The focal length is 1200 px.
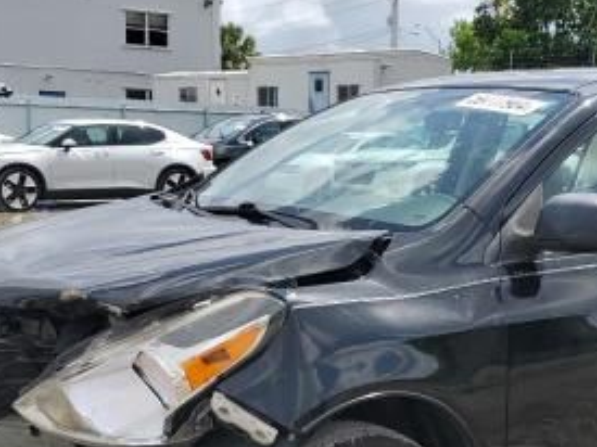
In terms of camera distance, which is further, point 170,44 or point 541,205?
point 170,44

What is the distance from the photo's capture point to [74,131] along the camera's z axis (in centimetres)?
2014

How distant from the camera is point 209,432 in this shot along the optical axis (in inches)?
123

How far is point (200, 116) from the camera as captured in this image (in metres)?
30.8

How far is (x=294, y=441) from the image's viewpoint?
3.07 metres

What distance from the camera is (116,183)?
2019 cm

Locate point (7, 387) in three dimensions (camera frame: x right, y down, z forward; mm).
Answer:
(-782, 446, 3340)

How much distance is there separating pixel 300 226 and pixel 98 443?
106 centimetres

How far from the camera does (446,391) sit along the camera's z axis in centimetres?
332

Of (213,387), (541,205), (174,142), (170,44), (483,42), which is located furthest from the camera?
(170,44)

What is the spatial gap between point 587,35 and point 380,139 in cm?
3079

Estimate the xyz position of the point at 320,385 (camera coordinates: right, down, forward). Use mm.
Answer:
(55, 416, 3097)

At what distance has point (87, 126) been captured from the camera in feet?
66.6

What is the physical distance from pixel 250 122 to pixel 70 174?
7.11 meters

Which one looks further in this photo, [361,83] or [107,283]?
[361,83]

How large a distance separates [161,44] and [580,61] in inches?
587

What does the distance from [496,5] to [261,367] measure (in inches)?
1291

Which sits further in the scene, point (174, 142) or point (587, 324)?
point (174, 142)

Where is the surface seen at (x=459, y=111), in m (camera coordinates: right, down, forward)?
(0.54, -0.38, 4.10)

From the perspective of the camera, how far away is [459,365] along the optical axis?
335 centimetres

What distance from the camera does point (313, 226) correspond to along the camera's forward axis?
12.2ft

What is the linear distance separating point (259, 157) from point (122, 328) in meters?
1.60

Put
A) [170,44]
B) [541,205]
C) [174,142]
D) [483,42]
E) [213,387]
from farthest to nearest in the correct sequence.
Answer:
[170,44] → [483,42] → [174,142] → [541,205] → [213,387]
